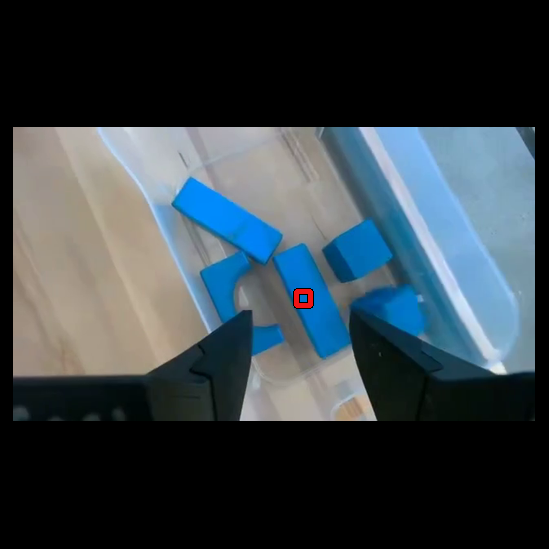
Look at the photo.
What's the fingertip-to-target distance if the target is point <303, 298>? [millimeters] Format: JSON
{"estimate_mm": 70}
